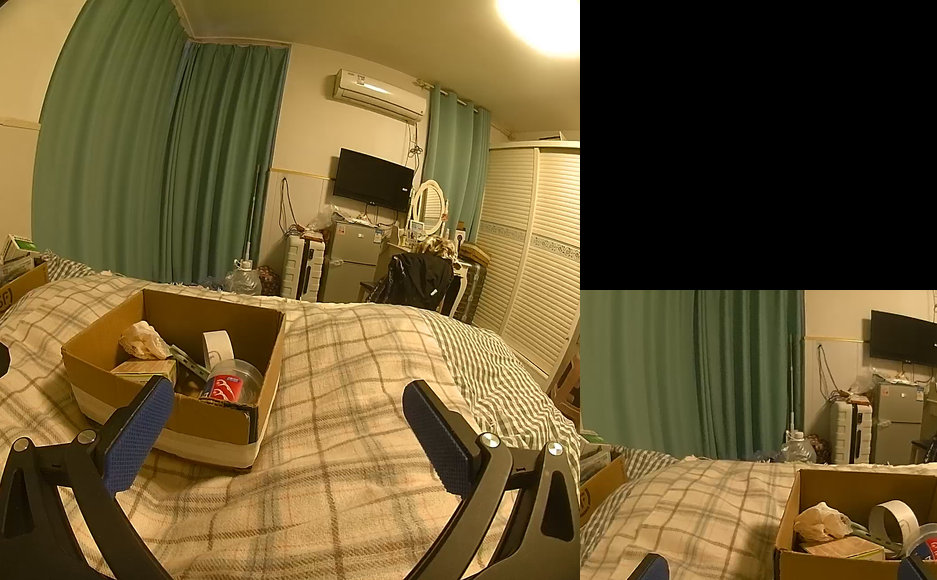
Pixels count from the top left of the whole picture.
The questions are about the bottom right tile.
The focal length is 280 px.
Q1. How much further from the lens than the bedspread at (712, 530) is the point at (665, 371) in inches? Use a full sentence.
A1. The point at (665, 371) is more remote from the camera than the bedspread at (712, 530) by 52.4 in.

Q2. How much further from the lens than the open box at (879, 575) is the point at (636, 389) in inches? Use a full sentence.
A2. The point at (636, 389) is more remote from the camera than the open box at (879, 575) by 43.3 in.

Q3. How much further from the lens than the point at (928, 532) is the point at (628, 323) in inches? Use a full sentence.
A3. The point at (628, 323) is more remote from the camera than the point at (928, 532) by 35.9 in.

